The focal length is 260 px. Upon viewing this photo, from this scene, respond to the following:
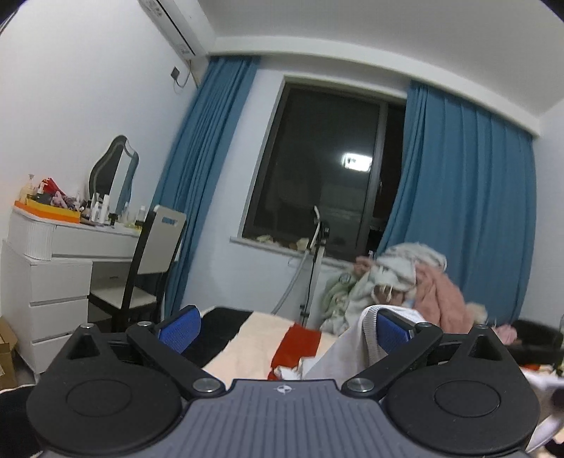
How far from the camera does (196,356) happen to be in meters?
0.403

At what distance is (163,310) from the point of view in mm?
1732

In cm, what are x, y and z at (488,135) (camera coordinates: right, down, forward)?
(173.1, -93.4, 158.7)

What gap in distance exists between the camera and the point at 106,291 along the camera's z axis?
119.1cm

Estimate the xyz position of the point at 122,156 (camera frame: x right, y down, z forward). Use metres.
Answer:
(-1.039, -0.566, 1.369)

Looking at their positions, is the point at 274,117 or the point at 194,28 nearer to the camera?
the point at 194,28

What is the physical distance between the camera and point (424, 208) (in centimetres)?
165.8

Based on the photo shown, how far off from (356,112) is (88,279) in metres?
2.184

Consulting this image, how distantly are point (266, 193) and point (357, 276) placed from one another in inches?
37.93

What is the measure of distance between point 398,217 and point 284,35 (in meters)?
1.758

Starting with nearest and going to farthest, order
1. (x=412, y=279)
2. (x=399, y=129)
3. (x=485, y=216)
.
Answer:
(x=412, y=279), (x=485, y=216), (x=399, y=129)

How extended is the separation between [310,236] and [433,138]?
1.245 m

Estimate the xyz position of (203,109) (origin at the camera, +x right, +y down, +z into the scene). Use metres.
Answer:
(-0.674, -1.118, 1.877)

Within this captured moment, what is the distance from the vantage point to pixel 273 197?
198.6 cm

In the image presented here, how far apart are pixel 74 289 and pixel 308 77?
7.254 feet

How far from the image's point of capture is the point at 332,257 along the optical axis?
1.858 m

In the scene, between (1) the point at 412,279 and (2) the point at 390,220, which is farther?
(2) the point at 390,220

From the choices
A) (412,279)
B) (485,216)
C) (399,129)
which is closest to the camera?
(412,279)

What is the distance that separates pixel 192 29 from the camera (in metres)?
1.324

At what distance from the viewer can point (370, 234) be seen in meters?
1.889

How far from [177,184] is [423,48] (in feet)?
7.358

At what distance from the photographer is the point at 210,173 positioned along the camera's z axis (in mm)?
1894
